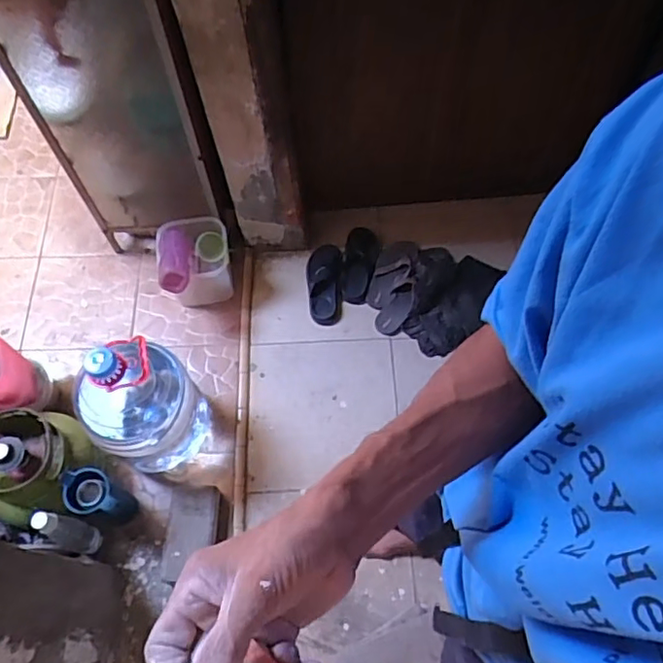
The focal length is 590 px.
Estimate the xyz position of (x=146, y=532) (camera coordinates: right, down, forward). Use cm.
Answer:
(-44.4, 48.2, 141.2)

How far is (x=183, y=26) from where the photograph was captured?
112.4cm

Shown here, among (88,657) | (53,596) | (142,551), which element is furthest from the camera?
(142,551)

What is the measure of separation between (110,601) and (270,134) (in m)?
1.074

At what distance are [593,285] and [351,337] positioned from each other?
1.354m

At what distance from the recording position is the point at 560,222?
0.315m

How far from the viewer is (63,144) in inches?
54.21

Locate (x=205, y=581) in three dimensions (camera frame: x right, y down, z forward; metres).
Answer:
(-0.070, 0.139, 0.327)

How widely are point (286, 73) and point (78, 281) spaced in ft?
3.051

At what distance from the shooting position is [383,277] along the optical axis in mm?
1679

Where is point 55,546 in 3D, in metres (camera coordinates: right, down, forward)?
(-0.594, 0.464, 1.268)

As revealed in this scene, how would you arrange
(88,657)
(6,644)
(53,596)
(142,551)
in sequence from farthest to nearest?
(142,551)
(88,657)
(53,596)
(6,644)

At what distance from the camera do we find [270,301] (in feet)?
5.554

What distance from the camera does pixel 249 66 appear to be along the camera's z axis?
1.176 metres

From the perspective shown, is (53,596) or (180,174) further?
(180,174)

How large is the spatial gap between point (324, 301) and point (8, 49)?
3.037 feet

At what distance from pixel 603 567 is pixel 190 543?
122.6 centimetres

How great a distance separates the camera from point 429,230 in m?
1.759

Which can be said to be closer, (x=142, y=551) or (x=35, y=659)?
(x=35, y=659)

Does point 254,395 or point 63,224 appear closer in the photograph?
point 254,395

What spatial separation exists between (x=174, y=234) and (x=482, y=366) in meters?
1.293

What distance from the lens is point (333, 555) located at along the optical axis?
0.342m

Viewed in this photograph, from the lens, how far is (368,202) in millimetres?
1713
